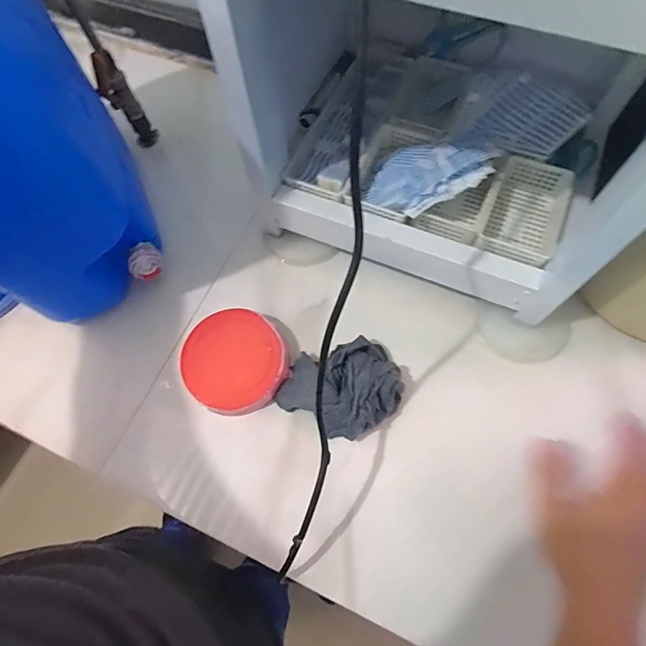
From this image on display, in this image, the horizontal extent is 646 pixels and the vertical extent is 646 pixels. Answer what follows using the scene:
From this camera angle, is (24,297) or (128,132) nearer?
(24,297)

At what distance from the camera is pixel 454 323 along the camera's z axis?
0.50m

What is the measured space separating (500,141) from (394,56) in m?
0.20

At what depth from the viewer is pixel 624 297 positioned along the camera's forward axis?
44.1cm

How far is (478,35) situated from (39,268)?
58.4 centimetres

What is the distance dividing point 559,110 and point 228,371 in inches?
19.29

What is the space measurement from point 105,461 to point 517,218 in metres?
0.55

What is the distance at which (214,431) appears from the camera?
46.5cm

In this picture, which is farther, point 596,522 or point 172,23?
point 172,23

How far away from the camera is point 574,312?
1.659ft

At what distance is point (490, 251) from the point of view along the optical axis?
17.43 inches

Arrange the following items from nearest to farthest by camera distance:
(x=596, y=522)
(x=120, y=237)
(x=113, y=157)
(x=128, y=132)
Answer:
(x=596, y=522), (x=113, y=157), (x=120, y=237), (x=128, y=132)

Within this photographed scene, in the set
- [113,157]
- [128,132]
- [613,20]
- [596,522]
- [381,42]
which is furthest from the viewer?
[128,132]

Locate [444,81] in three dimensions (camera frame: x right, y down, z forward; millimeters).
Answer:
(161, -318, 543)

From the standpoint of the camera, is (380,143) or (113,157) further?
(380,143)

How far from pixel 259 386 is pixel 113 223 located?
0.795ft

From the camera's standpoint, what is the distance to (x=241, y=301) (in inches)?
20.75

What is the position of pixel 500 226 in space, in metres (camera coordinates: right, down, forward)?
(0.204, -0.110, 0.475)

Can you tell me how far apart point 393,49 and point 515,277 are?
0.35 meters

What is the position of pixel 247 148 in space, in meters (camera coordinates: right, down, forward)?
(-0.075, -0.175, 0.413)

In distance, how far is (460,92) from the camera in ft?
1.70

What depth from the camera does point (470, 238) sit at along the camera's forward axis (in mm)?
450

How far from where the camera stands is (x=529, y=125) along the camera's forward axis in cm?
48.1
